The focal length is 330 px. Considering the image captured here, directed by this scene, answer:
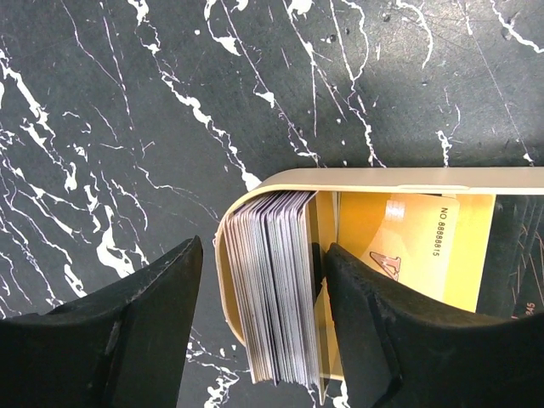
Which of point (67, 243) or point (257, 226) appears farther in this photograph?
point (67, 243)

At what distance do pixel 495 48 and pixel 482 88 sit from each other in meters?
0.02

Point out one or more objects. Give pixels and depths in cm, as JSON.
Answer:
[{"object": "tan tray", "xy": [382, 178], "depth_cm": 13.2}, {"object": "gold card", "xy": [408, 246], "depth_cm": 16.2}]

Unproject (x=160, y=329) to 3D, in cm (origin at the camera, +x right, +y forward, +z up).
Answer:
(-3.0, 9.5, -3.5)

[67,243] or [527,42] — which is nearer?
[527,42]

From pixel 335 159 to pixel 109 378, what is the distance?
14.2 centimetres

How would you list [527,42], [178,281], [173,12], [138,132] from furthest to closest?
[138,132] > [173,12] > [527,42] > [178,281]

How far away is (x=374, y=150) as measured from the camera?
168 mm

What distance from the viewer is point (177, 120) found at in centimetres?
19.4

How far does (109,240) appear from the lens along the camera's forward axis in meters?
0.24

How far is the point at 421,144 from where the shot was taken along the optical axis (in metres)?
0.16

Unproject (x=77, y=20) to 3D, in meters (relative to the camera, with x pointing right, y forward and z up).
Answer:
(-0.110, 0.192, 0.108)

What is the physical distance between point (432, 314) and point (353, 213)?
0.10 m

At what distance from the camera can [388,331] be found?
73 millimetres

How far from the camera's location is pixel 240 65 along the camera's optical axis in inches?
6.84

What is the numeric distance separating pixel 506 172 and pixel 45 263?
314mm

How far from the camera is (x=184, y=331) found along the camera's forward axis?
4.88 inches

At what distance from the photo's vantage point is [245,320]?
13.8cm
